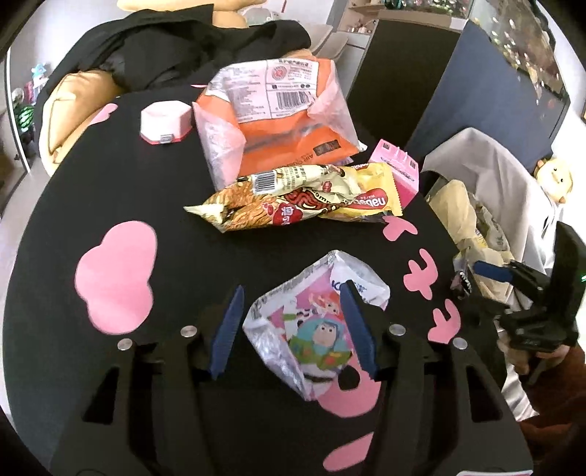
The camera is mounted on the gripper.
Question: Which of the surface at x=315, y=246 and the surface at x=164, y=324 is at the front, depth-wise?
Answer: The surface at x=164, y=324, it seems.

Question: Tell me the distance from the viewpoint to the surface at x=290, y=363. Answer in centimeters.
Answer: Approximately 10.6 centimetres.

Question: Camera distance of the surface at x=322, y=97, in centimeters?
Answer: 17.5 centimetres from the camera.

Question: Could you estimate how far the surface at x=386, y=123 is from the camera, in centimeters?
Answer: Looks like 57.7 centimetres.

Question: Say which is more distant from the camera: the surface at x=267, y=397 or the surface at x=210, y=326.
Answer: That's the surface at x=267, y=397.

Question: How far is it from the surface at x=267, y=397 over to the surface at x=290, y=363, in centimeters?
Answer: approx 3.0 centimetres

